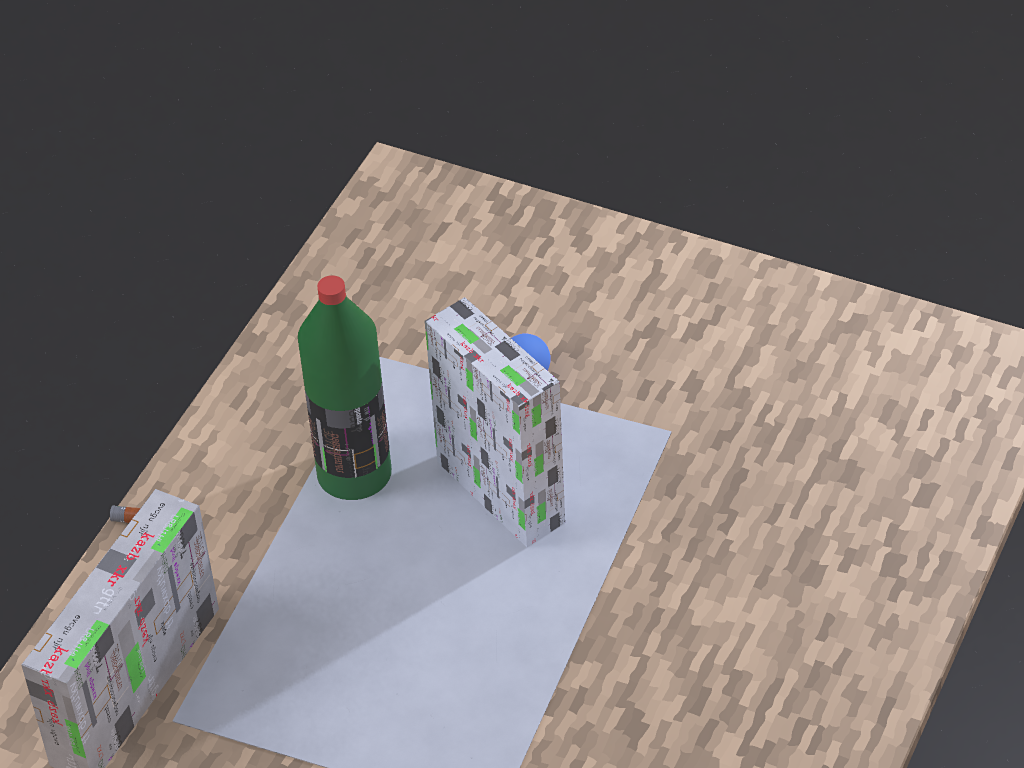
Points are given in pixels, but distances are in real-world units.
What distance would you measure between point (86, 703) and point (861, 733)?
0.823 meters

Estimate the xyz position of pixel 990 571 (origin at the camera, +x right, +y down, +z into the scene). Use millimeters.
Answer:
(539, 211, 3160)

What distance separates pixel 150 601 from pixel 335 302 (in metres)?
0.379

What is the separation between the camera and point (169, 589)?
3.017m

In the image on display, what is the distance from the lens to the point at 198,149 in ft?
15.800

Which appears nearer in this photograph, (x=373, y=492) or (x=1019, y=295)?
(x=373, y=492)

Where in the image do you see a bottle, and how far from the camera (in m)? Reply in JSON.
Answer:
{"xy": [344, 395], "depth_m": 3.118}

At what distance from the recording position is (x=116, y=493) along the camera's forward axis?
429.8 cm

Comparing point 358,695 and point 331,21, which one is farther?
point 331,21

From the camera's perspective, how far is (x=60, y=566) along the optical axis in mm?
4205

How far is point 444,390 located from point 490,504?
0.152m

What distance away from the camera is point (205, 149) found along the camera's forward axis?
4.815 metres

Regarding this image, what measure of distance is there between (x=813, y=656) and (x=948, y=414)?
1.296 ft

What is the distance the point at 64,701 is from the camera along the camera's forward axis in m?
2.895

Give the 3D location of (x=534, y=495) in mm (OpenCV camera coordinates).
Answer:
(25, 125, 3137)

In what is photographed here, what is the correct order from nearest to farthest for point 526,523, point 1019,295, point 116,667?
point 116,667, point 526,523, point 1019,295

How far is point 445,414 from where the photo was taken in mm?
3191

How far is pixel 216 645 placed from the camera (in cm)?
311.6
